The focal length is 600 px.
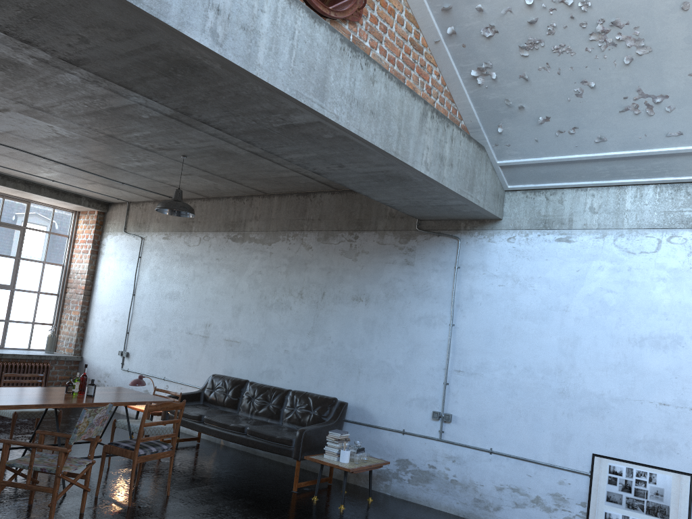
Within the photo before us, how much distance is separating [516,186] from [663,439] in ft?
9.96

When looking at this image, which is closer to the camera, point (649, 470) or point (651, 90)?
point (651, 90)

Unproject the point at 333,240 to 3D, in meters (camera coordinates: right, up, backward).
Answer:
(-0.18, 0.26, -8.49)

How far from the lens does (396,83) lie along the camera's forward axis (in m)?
5.09

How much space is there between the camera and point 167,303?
1042 cm

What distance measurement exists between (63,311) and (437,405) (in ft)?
27.5

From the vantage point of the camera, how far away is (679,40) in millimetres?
4806

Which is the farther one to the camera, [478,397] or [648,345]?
[478,397]

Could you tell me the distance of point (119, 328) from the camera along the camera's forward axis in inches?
438

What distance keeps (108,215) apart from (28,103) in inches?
230

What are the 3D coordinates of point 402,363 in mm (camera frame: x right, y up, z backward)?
(708, -1301, -7515)

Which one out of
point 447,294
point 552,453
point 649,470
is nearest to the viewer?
point 649,470

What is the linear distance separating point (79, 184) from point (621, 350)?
29.2ft

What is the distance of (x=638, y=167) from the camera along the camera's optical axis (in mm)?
6069

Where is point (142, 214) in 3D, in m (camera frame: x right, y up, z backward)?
(-3.82, 0.85, -11.27)

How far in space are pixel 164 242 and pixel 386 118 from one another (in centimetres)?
684

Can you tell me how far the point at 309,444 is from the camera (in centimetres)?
708

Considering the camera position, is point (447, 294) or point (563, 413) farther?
point (447, 294)

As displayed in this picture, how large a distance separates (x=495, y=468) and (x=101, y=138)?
606cm

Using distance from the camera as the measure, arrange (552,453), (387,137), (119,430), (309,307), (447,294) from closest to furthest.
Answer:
(387,137) → (552,453) → (447,294) → (309,307) → (119,430)

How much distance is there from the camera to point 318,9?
4.31m

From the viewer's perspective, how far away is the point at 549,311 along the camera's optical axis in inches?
258

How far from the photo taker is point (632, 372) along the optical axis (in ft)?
19.6
